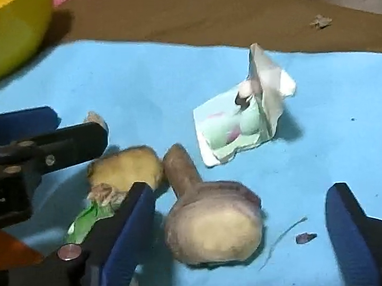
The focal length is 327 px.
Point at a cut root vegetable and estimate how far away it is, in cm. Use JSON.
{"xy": [210, 219], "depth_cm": 11.5}
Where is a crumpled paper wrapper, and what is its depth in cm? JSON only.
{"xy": [244, 120], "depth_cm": 16.2}
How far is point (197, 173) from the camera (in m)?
0.14
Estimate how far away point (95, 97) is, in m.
0.19
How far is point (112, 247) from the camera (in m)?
0.08
